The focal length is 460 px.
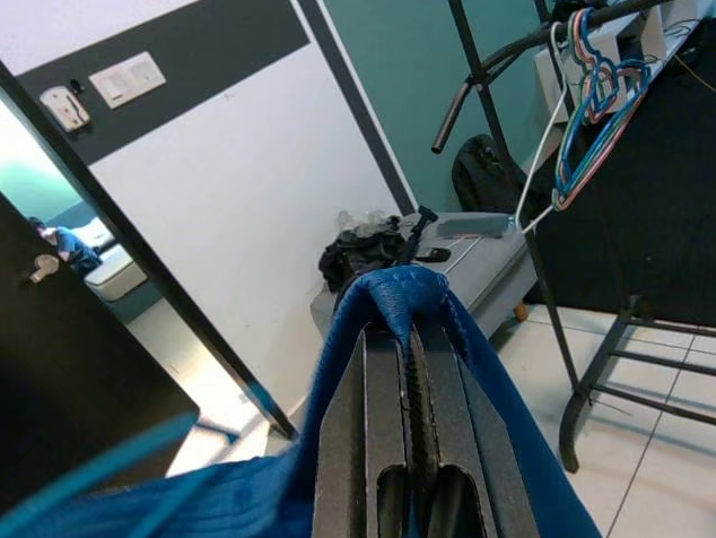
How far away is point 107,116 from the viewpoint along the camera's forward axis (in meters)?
1.02

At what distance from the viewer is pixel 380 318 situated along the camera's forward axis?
0.10 meters

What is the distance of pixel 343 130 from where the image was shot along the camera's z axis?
4.483 ft

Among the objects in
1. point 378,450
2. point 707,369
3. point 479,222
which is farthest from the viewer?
point 479,222

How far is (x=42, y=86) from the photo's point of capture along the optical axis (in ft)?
3.11

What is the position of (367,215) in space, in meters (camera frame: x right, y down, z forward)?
(0.026, -0.149, 1.255)

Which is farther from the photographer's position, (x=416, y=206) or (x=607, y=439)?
(x=416, y=206)

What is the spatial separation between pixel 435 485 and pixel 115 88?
1.19 metres

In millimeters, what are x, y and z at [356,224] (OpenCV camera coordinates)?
(-5, -121, 1226)

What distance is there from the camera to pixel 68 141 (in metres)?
0.98

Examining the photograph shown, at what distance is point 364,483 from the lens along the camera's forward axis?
0.219 feet

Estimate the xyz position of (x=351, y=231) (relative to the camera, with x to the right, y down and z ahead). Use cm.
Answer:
(-1.7, -10.2, 121.4)

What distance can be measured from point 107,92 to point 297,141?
1.562 feet

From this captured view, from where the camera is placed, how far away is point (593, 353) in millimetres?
1120

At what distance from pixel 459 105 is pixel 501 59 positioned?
11.5cm

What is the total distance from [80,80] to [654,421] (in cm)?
141.8

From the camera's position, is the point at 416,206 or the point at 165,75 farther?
the point at 416,206

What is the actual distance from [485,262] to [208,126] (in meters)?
0.77

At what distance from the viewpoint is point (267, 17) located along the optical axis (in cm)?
120.4

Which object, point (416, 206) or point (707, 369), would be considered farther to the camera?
point (416, 206)

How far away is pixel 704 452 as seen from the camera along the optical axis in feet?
2.82

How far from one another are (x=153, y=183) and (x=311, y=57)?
57.1 cm

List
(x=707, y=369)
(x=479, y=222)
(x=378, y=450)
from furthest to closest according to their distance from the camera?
(x=479, y=222) → (x=707, y=369) → (x=378, y=450)
